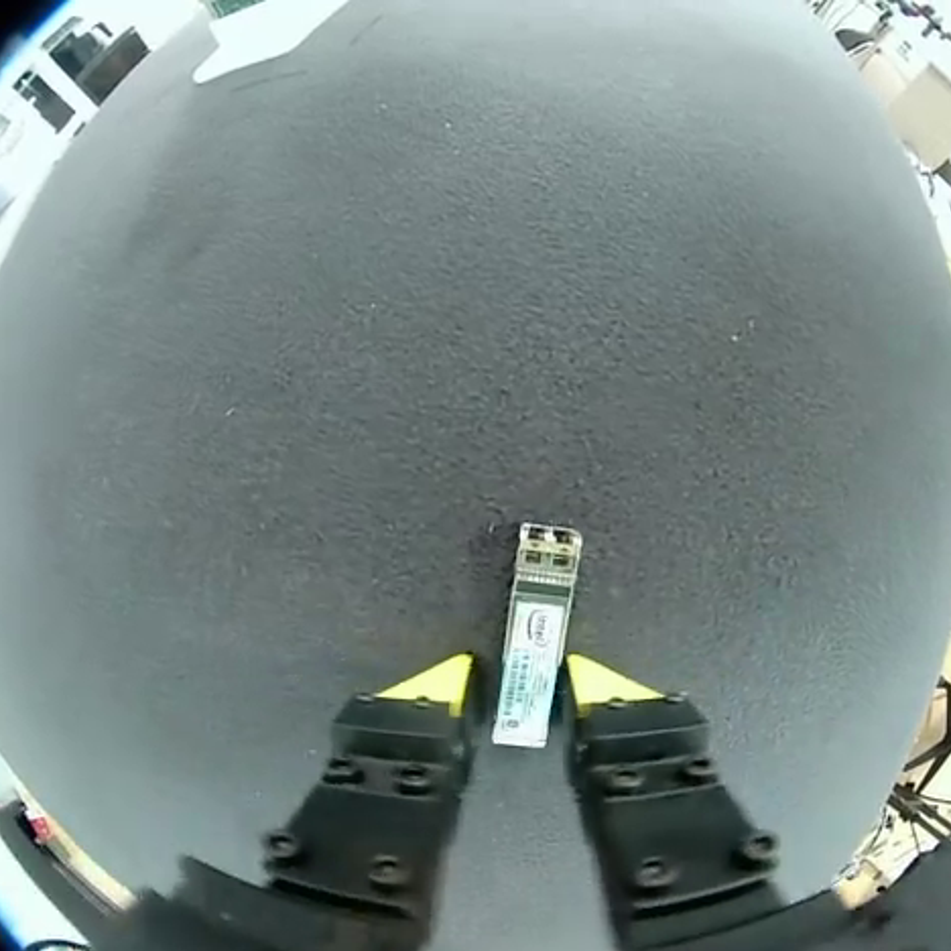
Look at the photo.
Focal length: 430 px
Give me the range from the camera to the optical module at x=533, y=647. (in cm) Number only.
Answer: 9.4
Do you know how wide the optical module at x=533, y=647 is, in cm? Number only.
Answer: 1.4
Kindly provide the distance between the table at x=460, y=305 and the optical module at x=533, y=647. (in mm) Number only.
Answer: 87
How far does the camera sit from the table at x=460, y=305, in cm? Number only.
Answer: 10.3
